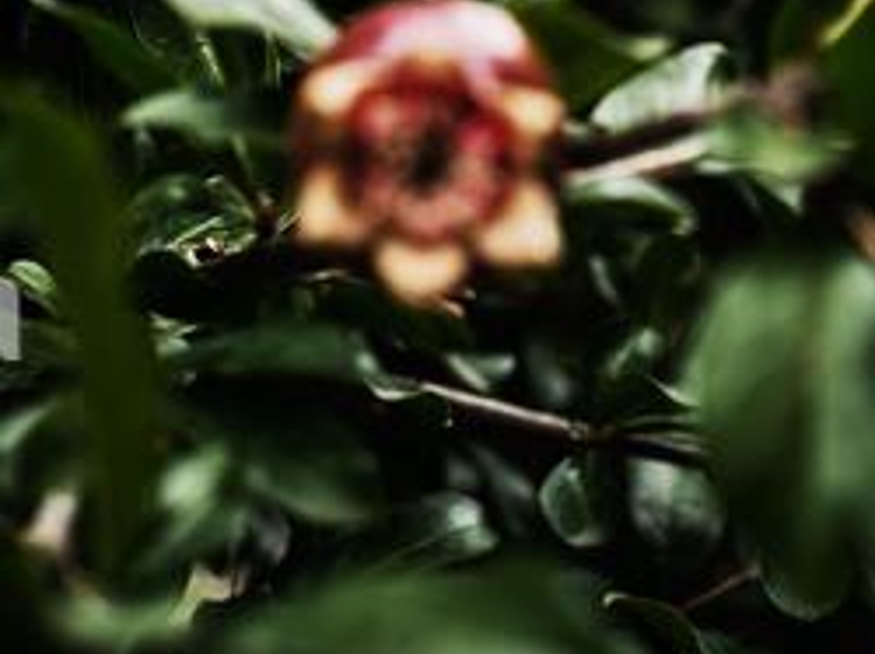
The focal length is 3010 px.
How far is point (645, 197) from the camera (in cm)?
45.7
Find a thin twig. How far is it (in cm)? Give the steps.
Pixel: (565, 428)
Edge pixels: (418, 386), (705, 459)
Size in pixels = √((705 − 418)² + (459 − 386)²) = 296 px
Real size ≈ 5.8 cm
Distance = focal length × real size ÷ size in pixels = 3010 × 5.8 ÷ 296 = 59.0 cm
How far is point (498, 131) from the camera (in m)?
0.437
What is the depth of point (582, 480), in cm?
60.7
